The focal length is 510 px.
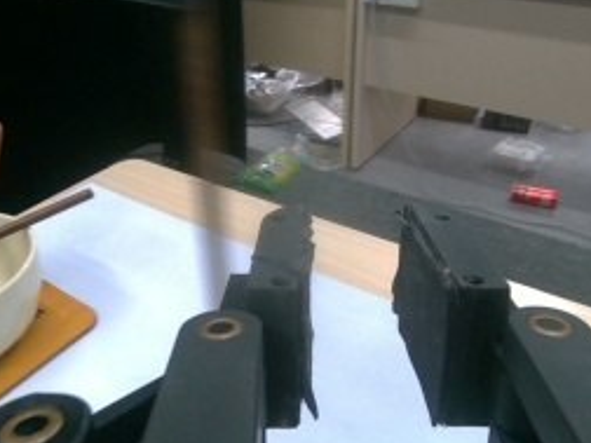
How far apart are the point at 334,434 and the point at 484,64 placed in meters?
1.392

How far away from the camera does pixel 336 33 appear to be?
1.660m

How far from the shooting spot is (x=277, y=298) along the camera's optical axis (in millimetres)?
76

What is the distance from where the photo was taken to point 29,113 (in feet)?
3.668

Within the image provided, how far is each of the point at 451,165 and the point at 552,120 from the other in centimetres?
50.6

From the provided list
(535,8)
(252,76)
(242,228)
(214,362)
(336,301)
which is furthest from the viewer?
(252,76)

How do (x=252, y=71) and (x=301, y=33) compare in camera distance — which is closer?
(x=301, y=33)

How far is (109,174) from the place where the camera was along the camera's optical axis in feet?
1.948

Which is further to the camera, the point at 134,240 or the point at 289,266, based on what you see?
the point at 134,240

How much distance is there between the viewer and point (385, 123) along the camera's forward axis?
1.990 m

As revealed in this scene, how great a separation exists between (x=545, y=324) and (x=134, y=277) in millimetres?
382

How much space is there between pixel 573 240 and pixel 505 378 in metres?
1.666

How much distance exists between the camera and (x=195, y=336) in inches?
2.69

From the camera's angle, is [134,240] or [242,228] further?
[242,228]

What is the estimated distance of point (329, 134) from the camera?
199.1 centimetres

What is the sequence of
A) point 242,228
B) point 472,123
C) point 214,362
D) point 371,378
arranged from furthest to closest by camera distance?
point 472,123 → point 242,228 → point 371,378 → point 214,362

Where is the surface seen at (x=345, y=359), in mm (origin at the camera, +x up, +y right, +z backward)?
(-91, 33, -338)

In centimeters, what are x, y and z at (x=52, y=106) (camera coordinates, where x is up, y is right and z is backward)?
(26.3, -55.5, -117.1)

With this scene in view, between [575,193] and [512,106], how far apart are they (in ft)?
1.608

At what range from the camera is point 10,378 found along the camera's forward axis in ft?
1.081

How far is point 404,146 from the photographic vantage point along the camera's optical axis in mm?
2039

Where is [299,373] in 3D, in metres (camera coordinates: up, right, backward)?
(-0.024, 0.001, -0.080)

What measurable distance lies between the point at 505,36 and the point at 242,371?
1532 millimetres
